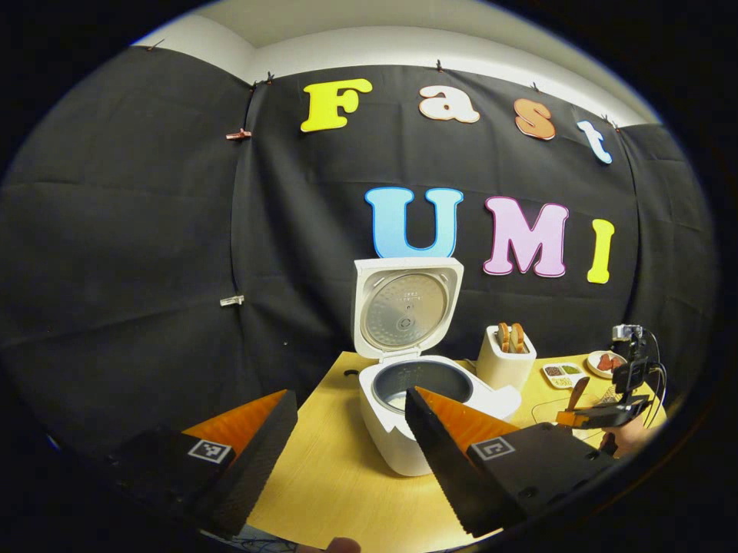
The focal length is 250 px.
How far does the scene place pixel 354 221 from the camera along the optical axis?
81.9 cm

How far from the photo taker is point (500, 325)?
0.606m

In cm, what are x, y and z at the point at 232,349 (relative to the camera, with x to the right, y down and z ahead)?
(-52.4, 32.4, 80.8)

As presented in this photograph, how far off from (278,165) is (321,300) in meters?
0.605

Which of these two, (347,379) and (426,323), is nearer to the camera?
(426,323)

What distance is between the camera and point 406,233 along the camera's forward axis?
0.808m

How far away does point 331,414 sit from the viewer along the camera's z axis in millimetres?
527

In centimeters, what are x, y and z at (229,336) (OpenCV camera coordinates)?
(-52.6, 26.1, 79.9)

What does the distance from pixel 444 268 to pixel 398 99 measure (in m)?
0.771

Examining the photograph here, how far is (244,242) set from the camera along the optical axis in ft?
2.734

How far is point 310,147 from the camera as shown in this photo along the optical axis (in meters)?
0.773

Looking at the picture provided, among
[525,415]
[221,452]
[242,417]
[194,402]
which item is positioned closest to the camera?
[221,452]

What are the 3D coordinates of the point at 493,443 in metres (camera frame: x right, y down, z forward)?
(0.051, 0.073, 0.065)

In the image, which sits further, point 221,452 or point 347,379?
point 347,379

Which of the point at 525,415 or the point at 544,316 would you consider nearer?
the point at 525,415

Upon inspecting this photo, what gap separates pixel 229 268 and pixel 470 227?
0.880m

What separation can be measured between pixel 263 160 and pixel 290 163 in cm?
11.9

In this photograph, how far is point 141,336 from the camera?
0.445 m

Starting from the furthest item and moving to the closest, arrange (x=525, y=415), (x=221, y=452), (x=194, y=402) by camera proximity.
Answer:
1. (x=194, y=402)
2. (x=525, y=415)
3. (x=221, y=452)

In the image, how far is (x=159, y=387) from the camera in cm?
46.8

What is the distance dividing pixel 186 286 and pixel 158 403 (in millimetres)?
457

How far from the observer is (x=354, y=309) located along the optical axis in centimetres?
47.4

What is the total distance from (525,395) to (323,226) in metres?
0.906
